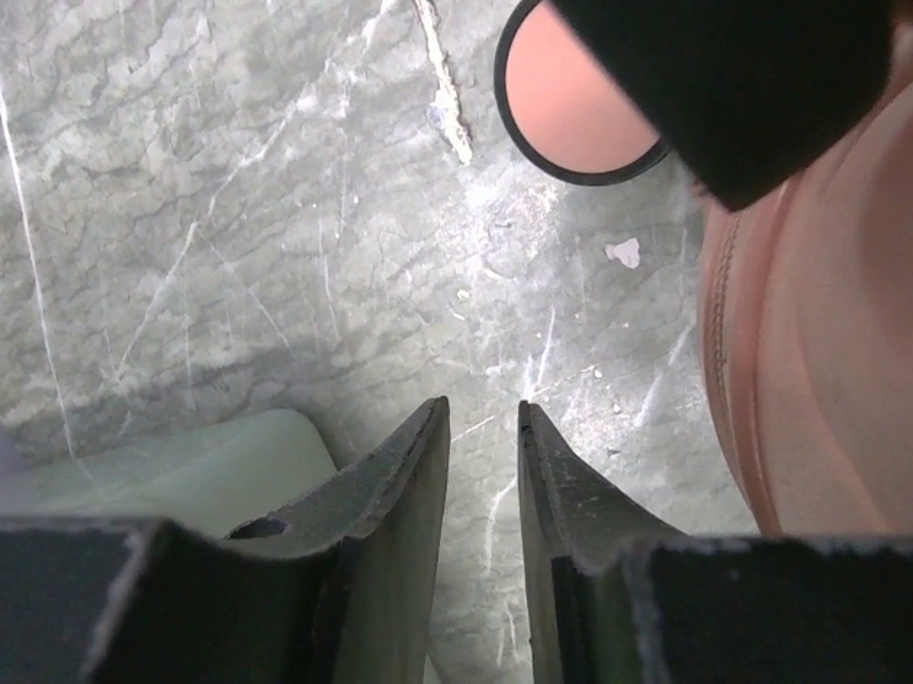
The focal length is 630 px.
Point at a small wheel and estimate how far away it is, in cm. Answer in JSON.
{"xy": [569, 96], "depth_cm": 16.6}
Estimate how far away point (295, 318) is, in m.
0.262
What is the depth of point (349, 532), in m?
0.074
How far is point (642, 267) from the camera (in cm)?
22.7
